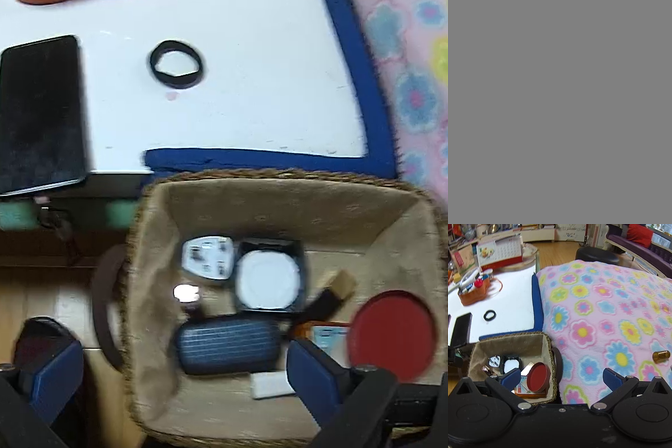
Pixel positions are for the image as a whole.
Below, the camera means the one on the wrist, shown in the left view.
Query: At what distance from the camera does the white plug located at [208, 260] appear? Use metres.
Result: Looks like 0.34 metres.
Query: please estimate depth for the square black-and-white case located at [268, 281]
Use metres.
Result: Somewhere near 0.35 metres.
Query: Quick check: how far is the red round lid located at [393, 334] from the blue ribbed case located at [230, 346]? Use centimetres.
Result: Roughly 13 centimetres in a straight line.
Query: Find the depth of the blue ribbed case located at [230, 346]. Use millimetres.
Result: Estimated at 320 millimetres.
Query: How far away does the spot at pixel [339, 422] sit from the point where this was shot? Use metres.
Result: Maybe 0.07 metres.
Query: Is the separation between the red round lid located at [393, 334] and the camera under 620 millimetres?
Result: Yes
